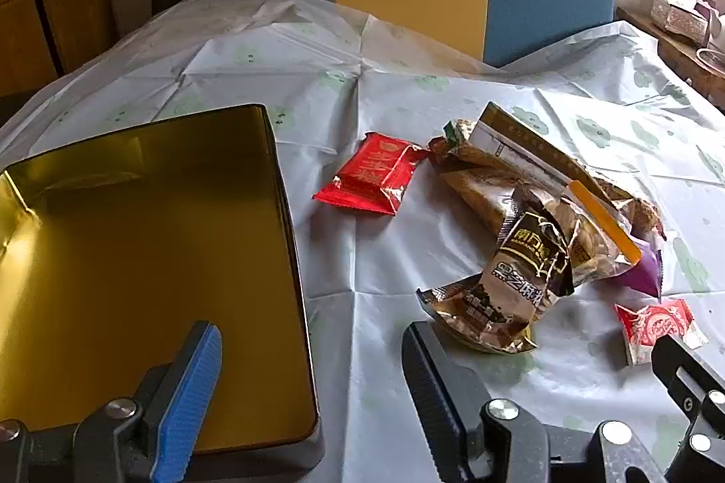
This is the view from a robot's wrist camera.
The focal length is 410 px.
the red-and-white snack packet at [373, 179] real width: 2.0 inches
